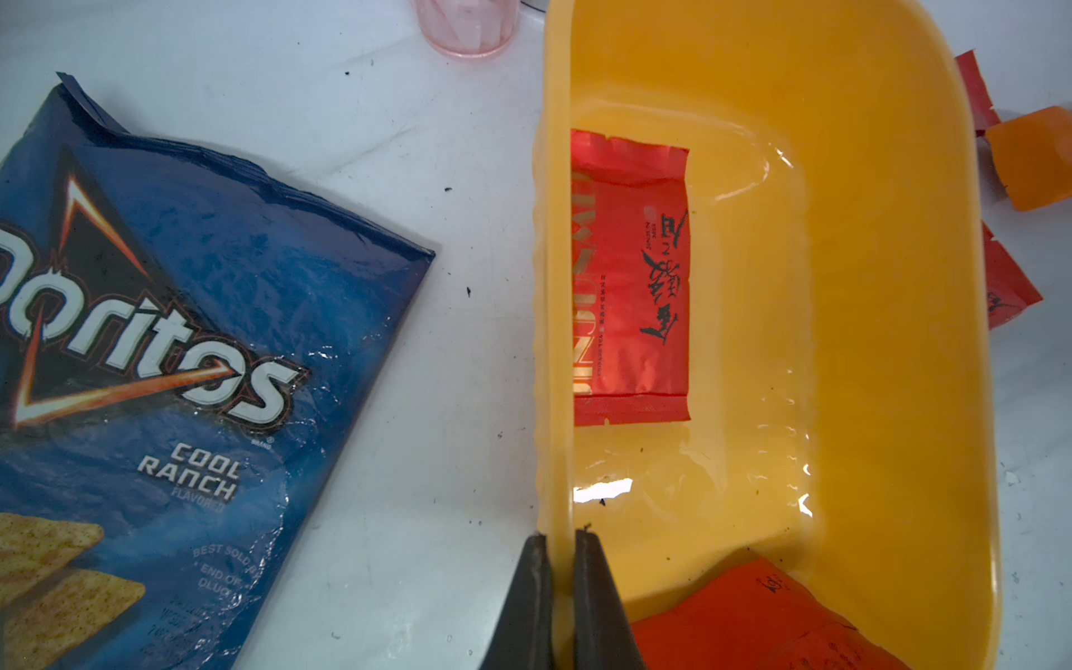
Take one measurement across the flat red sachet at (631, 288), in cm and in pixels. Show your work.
True size ≈ 10.7 cm
Edges: (629, 141), (633, 423)
Size in pixels = √((633 − 629)² + (423 − 141)²) = 282 px
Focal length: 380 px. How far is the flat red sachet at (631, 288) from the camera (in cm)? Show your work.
Depth = focal length × true size ÷ size in pixels = 380 × 10.7 ÷ 282 = 14.4 cm
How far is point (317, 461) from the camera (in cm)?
15.3
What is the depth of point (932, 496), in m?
0.15
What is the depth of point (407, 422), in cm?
16.7
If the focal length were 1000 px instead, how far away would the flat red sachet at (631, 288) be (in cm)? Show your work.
Depth = focal length × true size ÷ size in pixels = 1000 × 10.7 ÷ 282 = 37.9 cm
